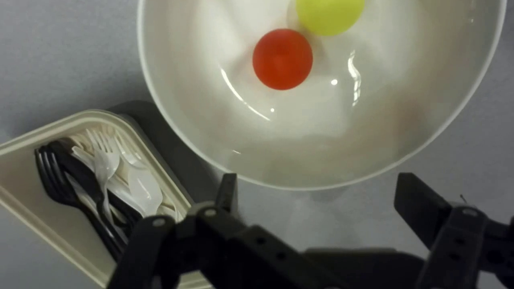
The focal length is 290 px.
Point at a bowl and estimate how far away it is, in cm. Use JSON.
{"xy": [313, 161], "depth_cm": 21.6}
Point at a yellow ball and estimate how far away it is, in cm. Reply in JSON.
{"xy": [329, 14], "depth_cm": 17.6}
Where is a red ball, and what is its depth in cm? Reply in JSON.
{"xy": [282, 59], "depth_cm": 18.4}
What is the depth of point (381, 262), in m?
0.091
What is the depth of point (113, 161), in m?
0.277
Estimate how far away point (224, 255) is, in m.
0.098
